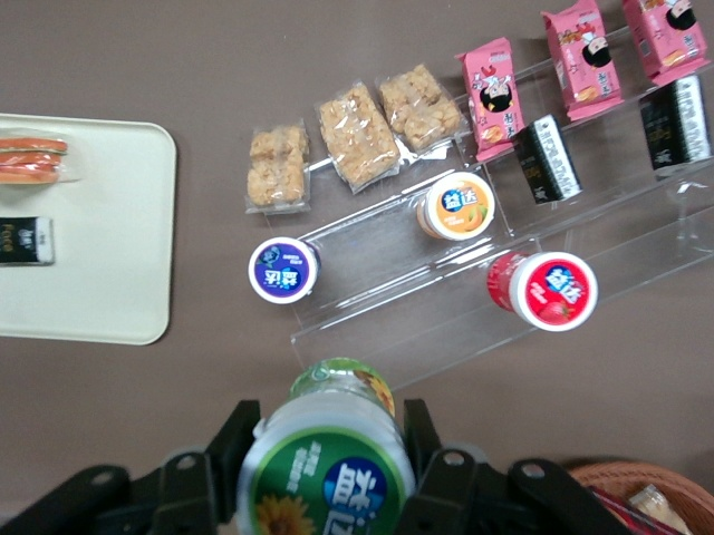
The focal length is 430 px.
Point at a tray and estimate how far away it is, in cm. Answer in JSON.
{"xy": [105, 289], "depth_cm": 52.2}
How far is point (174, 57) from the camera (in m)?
0.513
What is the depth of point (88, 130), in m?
0.515
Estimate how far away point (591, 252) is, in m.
0.519
